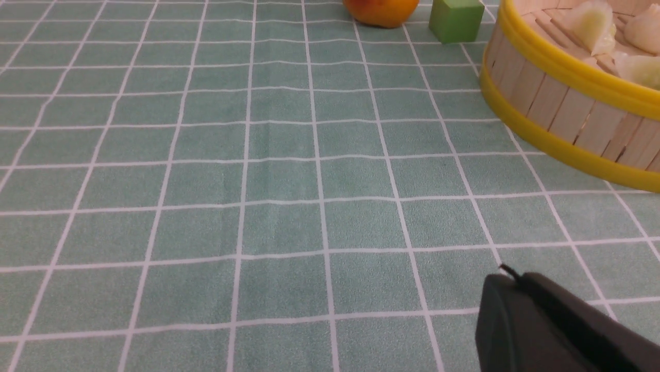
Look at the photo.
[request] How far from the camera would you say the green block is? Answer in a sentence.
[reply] The z-distance from the camera to the green block is 418 millimetres.
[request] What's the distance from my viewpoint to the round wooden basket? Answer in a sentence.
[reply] The camera's distance to the round wooden basket comes out to 299 millimetres.
